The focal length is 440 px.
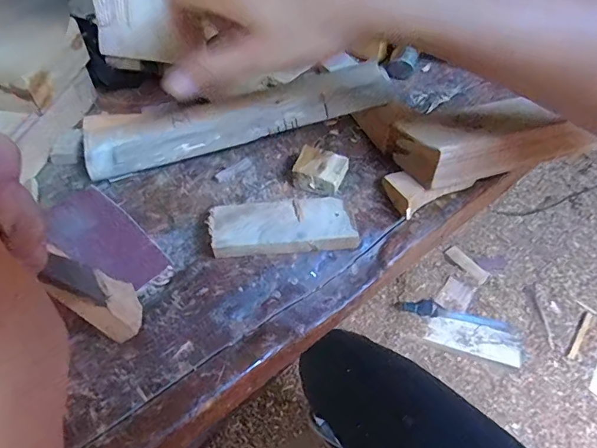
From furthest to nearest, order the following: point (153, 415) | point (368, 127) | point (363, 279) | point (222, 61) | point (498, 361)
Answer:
point (498, 361) > point (368, 127) > point (363, 279) > point (222, 61) > point (153, 415)

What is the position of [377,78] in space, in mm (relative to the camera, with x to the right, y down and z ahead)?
(64, -118, 358)

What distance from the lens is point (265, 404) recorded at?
1.12 metres

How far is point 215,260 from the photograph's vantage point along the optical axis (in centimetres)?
30.9

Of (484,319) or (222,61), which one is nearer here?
(222,61)

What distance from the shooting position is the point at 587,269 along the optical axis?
4.811 ft

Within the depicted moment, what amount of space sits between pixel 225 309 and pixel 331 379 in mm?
364

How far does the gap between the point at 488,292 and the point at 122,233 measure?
49.40 inches

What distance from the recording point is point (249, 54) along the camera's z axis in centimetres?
27.4

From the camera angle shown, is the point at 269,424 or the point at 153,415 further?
the point at 269,424

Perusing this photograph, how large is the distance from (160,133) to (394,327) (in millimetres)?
1027

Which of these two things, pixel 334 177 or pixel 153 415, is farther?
pixel 334 177

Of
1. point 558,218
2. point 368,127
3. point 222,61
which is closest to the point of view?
point 222,61

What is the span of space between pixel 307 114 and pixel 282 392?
93.2 cm

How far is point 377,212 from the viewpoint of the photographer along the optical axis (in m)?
0.34

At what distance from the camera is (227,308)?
0.946 feet

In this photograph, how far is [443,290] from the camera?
130.2 centimetres

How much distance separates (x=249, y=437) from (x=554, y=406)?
79.7 cm

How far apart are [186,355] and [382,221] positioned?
0.17 m

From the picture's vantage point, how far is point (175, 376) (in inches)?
10.18

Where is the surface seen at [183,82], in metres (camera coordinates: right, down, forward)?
(-0.076, -0.094, 0.293)

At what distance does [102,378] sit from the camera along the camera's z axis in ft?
0.84

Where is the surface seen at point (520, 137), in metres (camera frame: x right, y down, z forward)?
(0.164, -0.064, 0.327)
